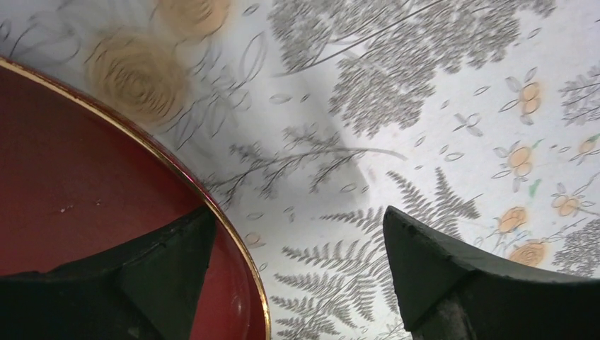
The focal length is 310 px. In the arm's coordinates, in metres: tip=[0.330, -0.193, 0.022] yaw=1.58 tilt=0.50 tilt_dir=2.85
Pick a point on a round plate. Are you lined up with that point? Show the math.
Round plate: at (90, 182)
Going straight down, the gripper lands at: (293, 200)
Gap right in the picture: about -0.094 m
Gap up in the picture: about 0.018 m
Picture right, in the arm's axes = (cos(yaw), sin(yaw)) = (cos(1.58), sin(1.58)) = (-0.009, 1.000)
Picture up, in the arm's axes = (-sin(yaw), cos(yaw)) = (-1.000, -0.009)
Move = gap right * picture right + gap up * picture up = -0.094 * (-0.009, 1.000) + 0.018 * (-1.000, -0.009) = (-0.017, -0.094) m
Target = tip + move = (0.330, -0.193) + (-0.017, -0.094) = (0.313, -0.287) m
Distance to move = sqrt((-0.017)^2 + (-0.094)^2) = 0.096 m
Lined up (within 0.02 m)? 0.096 >= 0.02, so no
